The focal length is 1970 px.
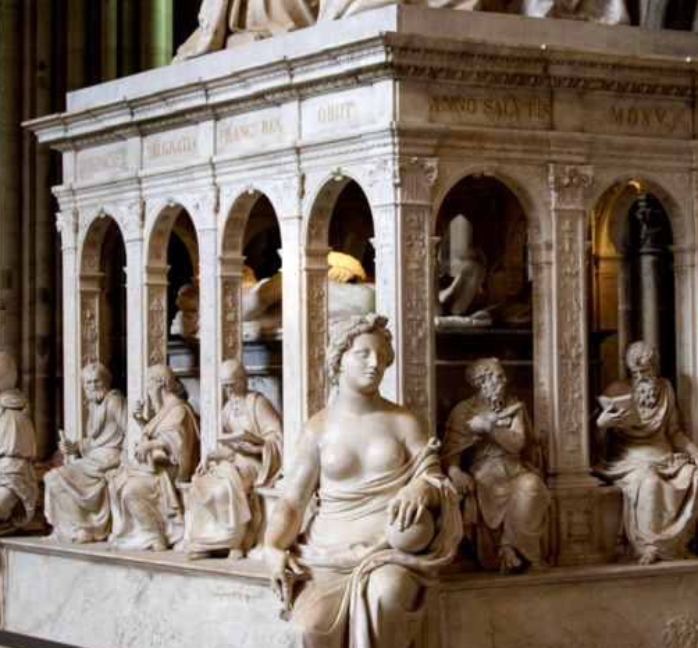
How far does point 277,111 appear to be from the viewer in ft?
29.4

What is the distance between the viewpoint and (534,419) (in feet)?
28.5

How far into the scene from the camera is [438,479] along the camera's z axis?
25.0 ft

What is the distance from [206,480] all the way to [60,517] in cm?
143

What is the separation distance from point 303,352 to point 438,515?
156 cm

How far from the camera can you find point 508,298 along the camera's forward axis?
10.1 metres

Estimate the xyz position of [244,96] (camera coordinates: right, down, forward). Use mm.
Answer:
(-481, -1043, 9056)

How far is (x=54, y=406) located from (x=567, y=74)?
9.02 meters

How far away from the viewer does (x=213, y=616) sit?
849cm

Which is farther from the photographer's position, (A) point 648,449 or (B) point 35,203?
(B) point 35,203

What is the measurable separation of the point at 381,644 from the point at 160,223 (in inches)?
130

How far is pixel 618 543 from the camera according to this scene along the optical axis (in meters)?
8.59

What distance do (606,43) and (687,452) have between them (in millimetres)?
1868

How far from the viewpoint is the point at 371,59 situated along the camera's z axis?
8.22 metres

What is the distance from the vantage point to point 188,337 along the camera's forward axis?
11.0 metres

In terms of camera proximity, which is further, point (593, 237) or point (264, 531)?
point (593, 237)

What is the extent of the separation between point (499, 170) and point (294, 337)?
1.26 m

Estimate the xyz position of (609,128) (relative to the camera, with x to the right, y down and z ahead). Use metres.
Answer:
(1.16, -0.87, 8.74)

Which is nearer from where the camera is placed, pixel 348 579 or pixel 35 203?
pixel 348 579

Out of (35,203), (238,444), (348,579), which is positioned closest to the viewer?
(348,579)

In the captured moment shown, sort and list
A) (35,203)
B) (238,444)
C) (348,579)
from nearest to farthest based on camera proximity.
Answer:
(348,579), (238,444), (35,203)

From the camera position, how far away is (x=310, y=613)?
24.4 feet

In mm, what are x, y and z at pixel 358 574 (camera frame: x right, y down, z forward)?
(35, 950, 7456)
